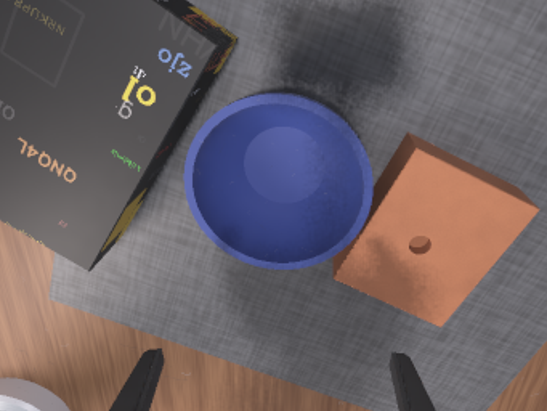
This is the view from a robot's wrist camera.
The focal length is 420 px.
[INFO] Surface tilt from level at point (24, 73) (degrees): 0 degrees
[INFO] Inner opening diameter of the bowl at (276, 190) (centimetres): 8.9 centimeters
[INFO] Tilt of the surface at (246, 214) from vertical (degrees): 40 degrees
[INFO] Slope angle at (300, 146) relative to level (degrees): 0 degrees
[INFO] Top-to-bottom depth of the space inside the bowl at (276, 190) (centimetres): 3.5 centimeters
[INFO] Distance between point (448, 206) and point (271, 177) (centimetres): 10.1 centimeters
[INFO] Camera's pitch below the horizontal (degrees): 63 degrees
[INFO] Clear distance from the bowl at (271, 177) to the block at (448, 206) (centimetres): 0.6 centimeters
